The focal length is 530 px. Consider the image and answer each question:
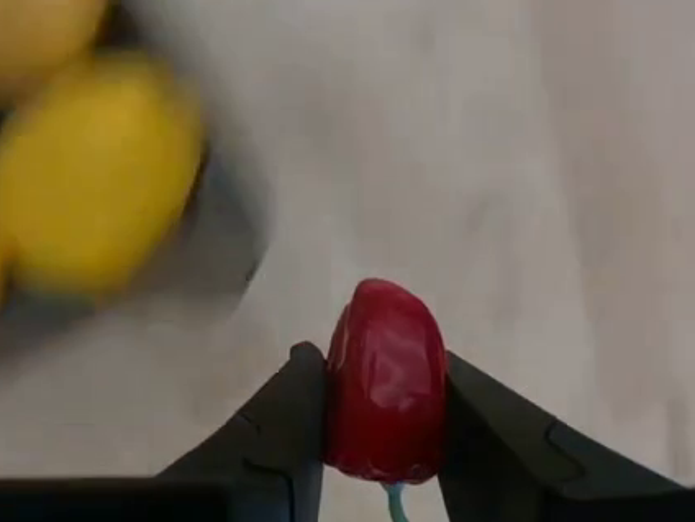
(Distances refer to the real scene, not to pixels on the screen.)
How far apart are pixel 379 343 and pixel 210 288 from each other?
0.133 metres

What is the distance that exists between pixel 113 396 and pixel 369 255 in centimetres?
12.3

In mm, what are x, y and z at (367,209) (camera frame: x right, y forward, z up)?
(8, 212, 20)

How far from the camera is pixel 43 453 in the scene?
221 mm

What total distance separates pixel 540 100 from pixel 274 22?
0.107m

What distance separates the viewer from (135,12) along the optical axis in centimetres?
16.6

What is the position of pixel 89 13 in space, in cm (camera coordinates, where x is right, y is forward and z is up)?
(-6.2, 12.6, 5.9)

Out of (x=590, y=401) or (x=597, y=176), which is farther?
(x=590, y=401)

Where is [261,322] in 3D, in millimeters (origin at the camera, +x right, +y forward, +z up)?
(-36, 221, -26)

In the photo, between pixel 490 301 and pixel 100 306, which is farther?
pixel 490 301

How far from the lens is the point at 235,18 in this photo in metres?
0.175

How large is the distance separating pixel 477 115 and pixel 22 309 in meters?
0.189

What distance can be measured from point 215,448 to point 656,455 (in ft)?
1.103

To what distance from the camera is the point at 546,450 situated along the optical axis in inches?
2.56

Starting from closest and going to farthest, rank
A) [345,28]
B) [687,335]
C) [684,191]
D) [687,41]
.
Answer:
[345,28], [687,41], [684,191], [687,335]

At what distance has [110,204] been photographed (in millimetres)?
137

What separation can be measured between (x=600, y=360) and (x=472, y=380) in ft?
0.710

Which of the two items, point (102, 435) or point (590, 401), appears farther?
point (590, 401)

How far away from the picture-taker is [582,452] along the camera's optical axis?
0.213 ft

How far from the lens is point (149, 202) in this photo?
143mm

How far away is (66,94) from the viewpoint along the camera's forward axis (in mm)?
132

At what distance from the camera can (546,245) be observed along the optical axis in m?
0.238

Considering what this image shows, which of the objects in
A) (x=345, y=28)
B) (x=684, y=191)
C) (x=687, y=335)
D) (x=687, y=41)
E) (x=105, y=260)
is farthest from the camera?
(x=687, y=335)
